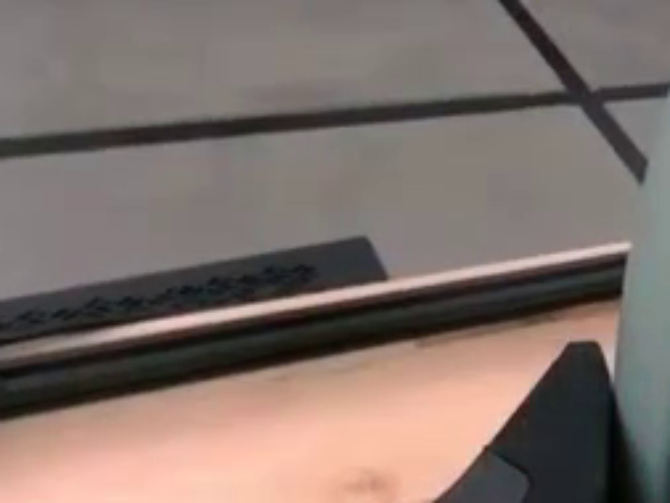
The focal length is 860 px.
How far does the spot at pixel x=88, y=1 sit from the spot at pixel x=454, y=459 in cm?
242
distance from camera to the spot at pixel x=88, y=1 in cm?
259
How far from the camera would you say the spot at pixel x=88, y=168 is in cm?
203
Depth estimate for the spot at pixel x=454, y=459, please. (in cm)
42
